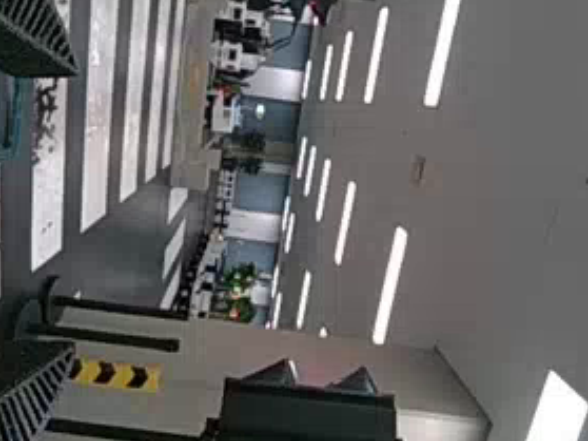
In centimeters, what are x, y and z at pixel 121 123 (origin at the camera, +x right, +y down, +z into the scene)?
(-148.3, -83.2, 377.0)

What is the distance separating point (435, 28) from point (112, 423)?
4229mm

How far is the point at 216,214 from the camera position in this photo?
1381.2 cm

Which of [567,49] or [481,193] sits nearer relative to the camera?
[567,49]

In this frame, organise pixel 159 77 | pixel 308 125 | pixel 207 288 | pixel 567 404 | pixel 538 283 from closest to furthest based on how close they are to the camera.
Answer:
pixel 567 404 < pixel 538 283 < pixel 159 77 < pixel 207 288 < pixel 308 125

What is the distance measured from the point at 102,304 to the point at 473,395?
237.4cm

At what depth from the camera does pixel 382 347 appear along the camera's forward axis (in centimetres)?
335.8

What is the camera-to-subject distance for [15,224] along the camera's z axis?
87.35 inches

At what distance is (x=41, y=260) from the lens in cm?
258.0

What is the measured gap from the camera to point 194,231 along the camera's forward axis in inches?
423.06

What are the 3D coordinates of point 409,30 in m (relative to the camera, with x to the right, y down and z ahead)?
(1.267, -2.104, 5.134)

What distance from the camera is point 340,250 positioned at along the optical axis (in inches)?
271.15

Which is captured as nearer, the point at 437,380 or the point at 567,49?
the point at 567,49

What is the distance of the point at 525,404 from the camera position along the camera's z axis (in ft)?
7.999

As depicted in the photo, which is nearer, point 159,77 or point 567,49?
point 567,49

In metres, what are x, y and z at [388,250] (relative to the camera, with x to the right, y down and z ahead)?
(0.951, 0.299, 4.796)

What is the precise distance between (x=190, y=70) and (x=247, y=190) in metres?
7.281

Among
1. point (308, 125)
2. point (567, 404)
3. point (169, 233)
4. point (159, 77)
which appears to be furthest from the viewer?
point (308, 125)

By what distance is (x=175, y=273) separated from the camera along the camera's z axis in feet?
27.069

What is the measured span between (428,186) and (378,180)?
1518mm

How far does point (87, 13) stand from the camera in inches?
106.76

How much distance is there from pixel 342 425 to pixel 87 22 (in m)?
2.700

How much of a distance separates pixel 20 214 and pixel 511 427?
110.36 inches
